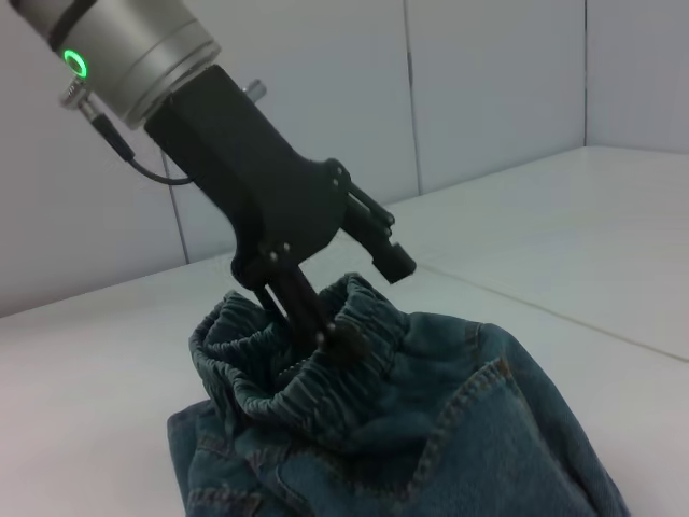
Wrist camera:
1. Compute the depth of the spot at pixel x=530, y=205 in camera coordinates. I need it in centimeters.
About 91.8 cm.
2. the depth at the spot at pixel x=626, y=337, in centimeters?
53.9 cm or so.
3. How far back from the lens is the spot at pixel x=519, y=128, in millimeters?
The depth is 1114 mm.
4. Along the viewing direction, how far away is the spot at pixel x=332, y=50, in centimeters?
About 89.8 cm.
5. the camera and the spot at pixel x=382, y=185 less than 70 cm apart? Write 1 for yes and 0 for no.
0
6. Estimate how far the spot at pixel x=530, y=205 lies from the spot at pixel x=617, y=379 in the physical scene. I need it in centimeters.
Just about 46.9 cm.
